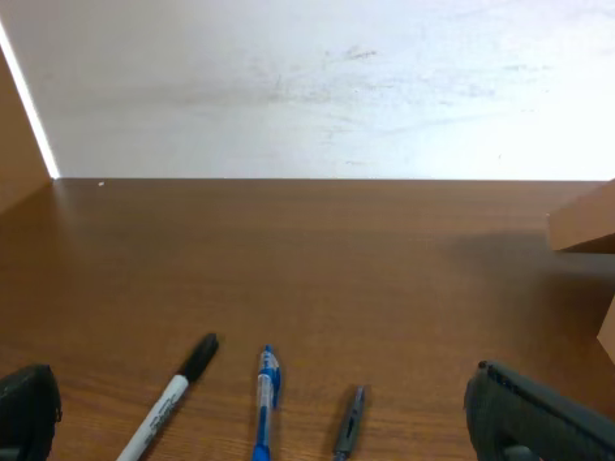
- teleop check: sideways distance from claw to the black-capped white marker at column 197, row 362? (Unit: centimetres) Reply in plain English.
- Maybe 5.5 centimetres to the left.
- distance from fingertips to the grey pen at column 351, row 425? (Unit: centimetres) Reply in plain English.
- The fingertips are 19.8 centimetres from the grey pen at column 351, row 425.
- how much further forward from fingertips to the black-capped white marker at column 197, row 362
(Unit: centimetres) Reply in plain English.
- Around 17.4 centimetres to go.
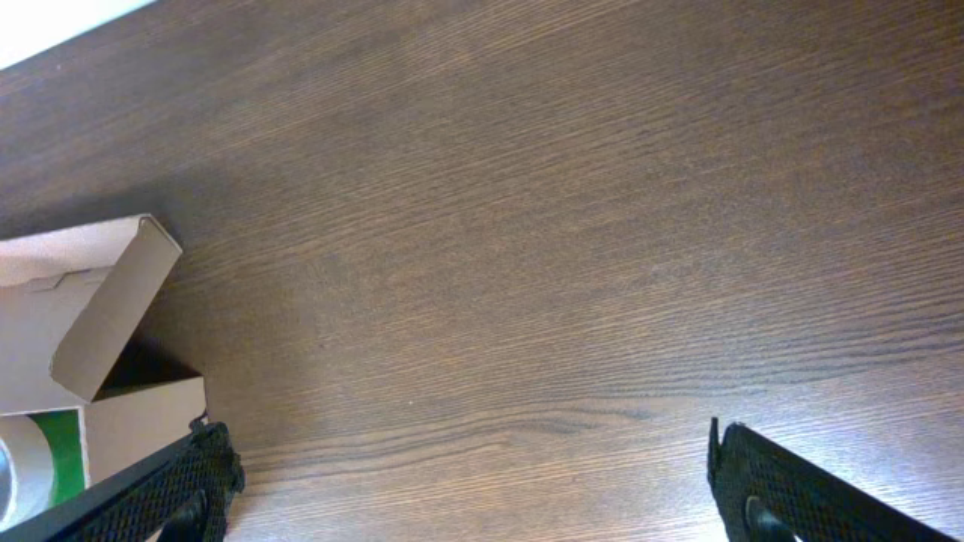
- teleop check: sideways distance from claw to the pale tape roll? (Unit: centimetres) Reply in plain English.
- Maybe 32.3 centimetres to the left.
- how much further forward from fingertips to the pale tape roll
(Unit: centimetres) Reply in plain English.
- Around 18.6 centimetres to go.
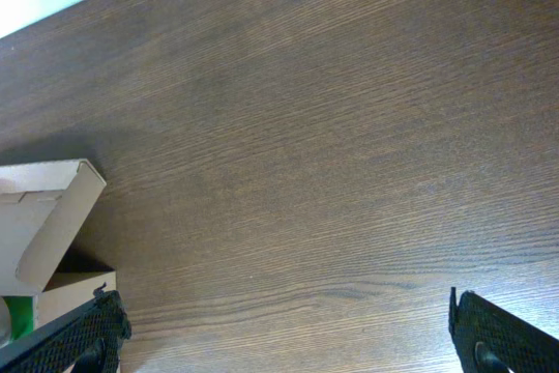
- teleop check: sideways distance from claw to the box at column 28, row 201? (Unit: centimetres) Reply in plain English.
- Maybe 31.2 centimetres to the left.
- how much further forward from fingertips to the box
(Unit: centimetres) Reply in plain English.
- Around 27.5 centimetres to go.
